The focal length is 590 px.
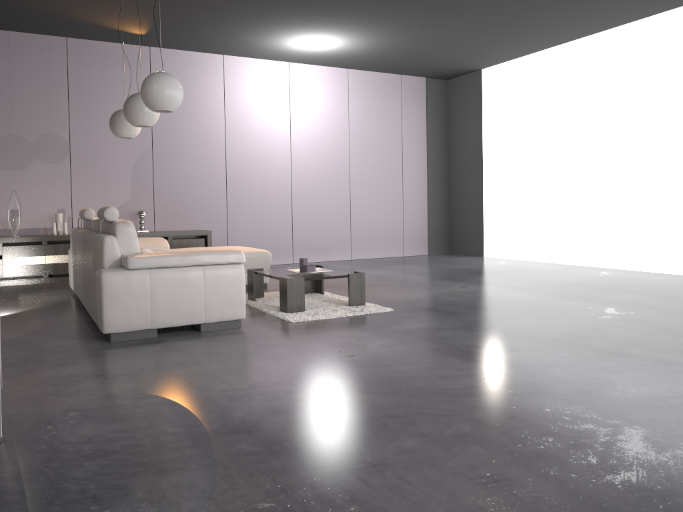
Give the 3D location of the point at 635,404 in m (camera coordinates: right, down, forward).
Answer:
(1.19, 0.72, 2.39)

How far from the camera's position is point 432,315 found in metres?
4.43

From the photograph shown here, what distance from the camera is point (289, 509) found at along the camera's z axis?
160cm

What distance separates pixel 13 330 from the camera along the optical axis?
13.6ft

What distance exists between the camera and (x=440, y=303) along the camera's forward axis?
5.01 meters

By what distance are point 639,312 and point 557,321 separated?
789 millimetres

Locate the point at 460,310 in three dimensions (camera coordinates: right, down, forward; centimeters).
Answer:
(93, 66, 464)

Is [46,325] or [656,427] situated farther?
[46,325]

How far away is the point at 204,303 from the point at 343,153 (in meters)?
5.62

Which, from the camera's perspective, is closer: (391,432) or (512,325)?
(391,432)

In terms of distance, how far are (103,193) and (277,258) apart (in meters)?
2.56

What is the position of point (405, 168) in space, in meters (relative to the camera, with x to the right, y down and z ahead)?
(1.07, -0.97, 9.79)

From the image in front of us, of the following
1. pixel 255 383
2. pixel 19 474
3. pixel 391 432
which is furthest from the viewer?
pixel 255 383

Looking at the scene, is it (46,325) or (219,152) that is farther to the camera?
(219,152)

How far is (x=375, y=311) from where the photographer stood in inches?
181

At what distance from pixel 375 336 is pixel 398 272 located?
3.74 meters

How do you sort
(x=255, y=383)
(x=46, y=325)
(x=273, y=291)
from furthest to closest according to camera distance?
(x=273, y=291)
(x=46, y=325)
(x=255, y=383)

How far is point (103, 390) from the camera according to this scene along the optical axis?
107 inches

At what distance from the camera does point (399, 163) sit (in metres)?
9.73

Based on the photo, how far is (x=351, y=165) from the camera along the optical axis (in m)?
9.29

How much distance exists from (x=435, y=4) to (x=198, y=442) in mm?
5537

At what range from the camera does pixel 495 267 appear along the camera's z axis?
790cm

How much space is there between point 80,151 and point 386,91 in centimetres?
472
